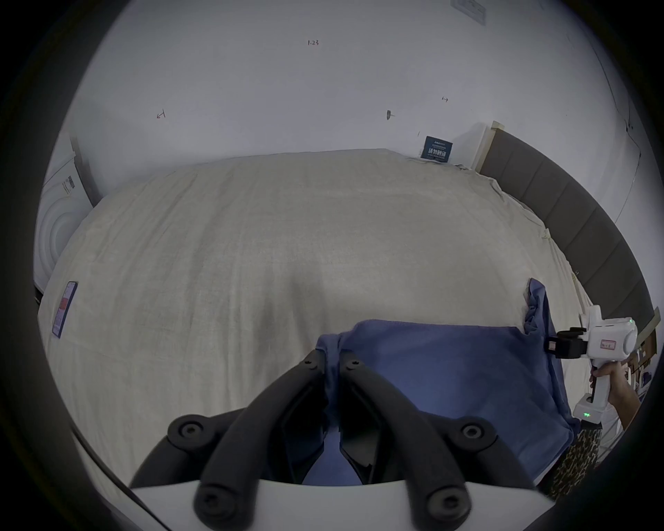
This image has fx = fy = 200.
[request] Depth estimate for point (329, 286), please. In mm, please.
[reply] 285 mm
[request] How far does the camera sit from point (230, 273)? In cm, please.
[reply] 28.0 cm
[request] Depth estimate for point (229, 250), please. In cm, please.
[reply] 31.2 cm
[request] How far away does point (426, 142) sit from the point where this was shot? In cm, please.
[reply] 77.4 cm
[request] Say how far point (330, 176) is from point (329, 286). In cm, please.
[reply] 37.4 cm
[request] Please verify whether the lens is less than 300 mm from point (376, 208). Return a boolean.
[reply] False
